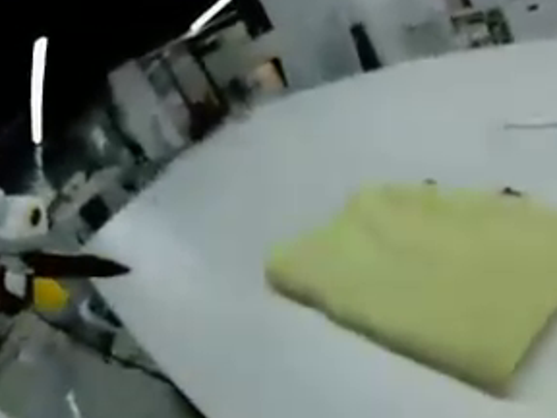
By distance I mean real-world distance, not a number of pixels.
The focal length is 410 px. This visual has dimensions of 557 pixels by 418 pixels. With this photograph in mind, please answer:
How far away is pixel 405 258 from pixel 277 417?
0.662 ft

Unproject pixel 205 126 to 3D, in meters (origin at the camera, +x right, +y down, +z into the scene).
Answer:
(-1.252, -1.386, 6.788)

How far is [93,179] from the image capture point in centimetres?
596.2

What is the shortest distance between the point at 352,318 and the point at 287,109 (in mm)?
1356

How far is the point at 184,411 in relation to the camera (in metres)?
0.413

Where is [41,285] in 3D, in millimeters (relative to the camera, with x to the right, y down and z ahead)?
(-278, 71, 413)

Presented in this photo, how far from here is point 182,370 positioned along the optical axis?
0.475 metres

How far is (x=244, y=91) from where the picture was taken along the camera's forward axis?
6.860 m

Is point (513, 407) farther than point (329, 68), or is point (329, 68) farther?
point (329, 68)

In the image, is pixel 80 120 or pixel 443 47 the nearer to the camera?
pixel 443 47

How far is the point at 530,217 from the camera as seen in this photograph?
34.9 centimetres

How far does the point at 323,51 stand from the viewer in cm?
324.2

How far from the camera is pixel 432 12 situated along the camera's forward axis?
99.10 inches

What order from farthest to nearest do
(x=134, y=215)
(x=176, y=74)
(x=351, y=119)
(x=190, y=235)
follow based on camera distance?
1. (x=176, y=74)
2. (x=134, y=215)
3. (x=351, y=119)
4. (x=190, y=235)

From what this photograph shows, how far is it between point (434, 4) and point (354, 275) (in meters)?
2.705

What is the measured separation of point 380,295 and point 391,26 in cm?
295.6

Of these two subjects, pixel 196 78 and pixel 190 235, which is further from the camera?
pixel 196 78

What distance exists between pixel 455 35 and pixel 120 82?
5005mm

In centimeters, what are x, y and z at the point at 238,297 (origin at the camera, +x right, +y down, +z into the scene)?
(-5.6, 11.6, 54.7)

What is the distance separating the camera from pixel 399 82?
1.133 meters

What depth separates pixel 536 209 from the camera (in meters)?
0.356

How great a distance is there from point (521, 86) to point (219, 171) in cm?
89.6

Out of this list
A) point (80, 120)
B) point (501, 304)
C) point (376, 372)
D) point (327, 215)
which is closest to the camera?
point (501, 304)
